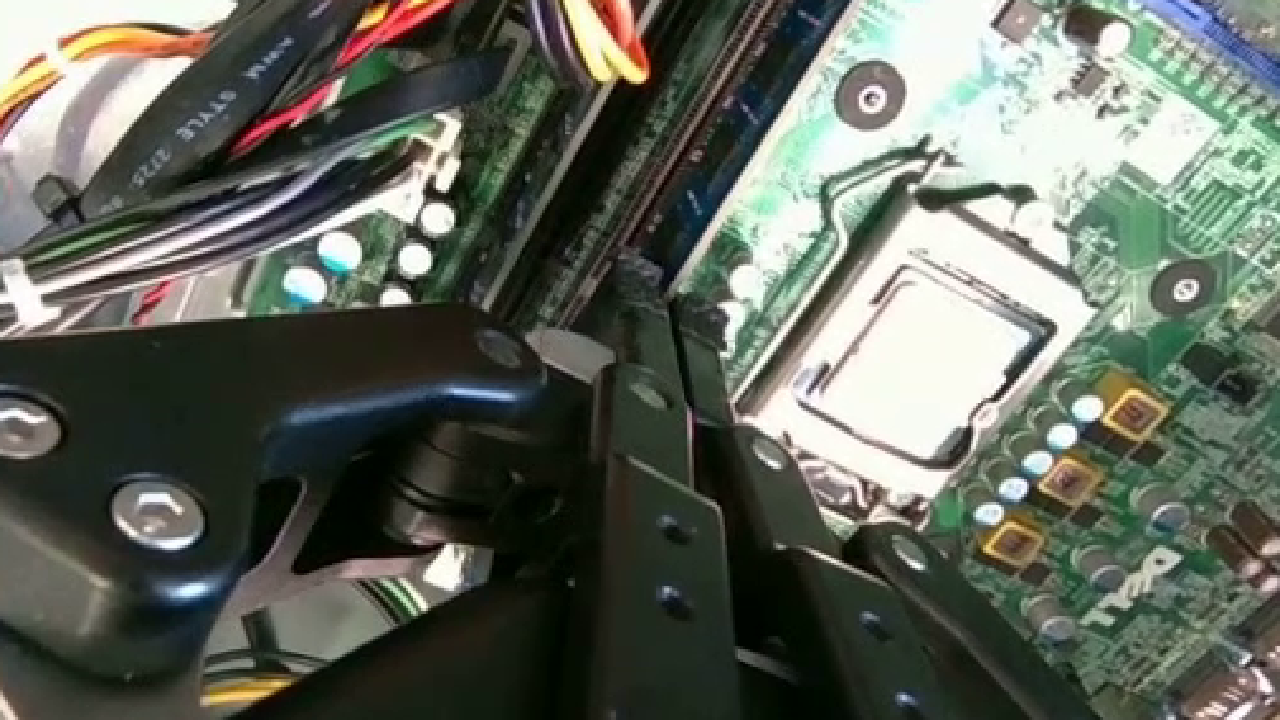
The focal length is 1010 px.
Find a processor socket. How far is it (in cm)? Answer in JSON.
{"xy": [944, 320], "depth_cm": 18.7}
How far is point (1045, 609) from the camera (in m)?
0.227
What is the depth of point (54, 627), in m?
0.068
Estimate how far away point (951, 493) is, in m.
0.208
